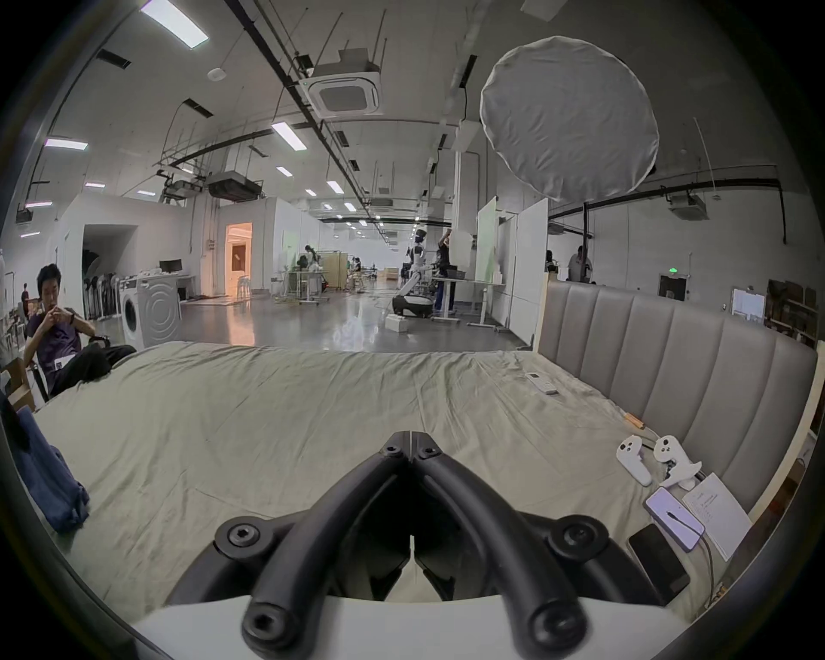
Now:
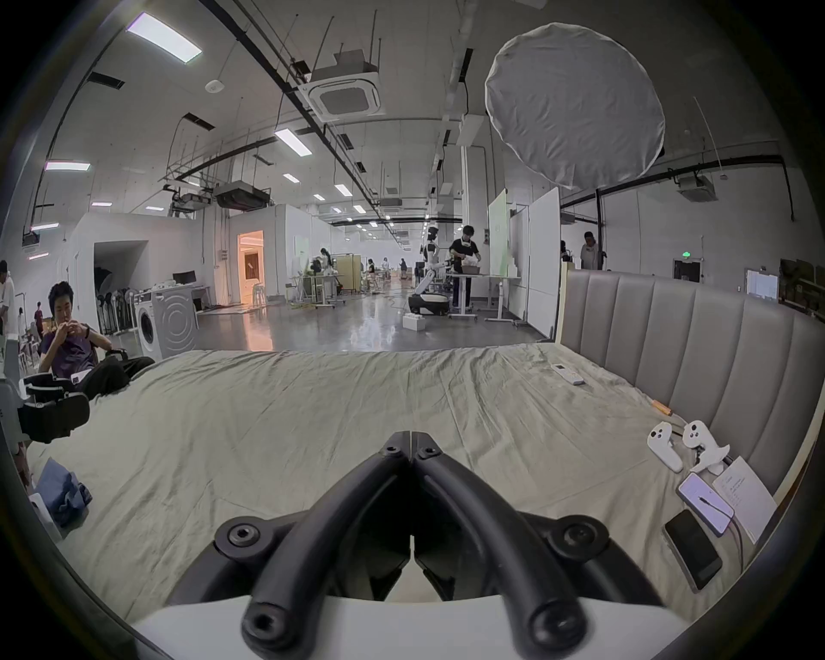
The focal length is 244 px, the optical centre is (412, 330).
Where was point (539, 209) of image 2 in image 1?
[527, 218]
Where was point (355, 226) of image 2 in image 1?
[344, 223]
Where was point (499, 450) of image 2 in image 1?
[465, 455]
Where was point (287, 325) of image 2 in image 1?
[270, 320]
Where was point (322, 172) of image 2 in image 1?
[315, 167]
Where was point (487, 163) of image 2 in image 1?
[480, 170]
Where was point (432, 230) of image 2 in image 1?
[420, 232]
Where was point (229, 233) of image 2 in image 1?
[218, 223]
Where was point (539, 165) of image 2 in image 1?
[527, 176]
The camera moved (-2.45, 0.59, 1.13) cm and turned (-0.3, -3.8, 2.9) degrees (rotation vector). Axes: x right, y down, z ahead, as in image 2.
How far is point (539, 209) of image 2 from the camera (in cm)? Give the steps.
Match in image 1: (527, 218)
Lens distortion: too large to triangulate
Depth by eye ≈ 263.8 cm
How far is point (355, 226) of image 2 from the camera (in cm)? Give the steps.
Match in image 1: (344, 223)
Lens distortion: too large to triangulate
Depth by eye ≈ 701.5 cm
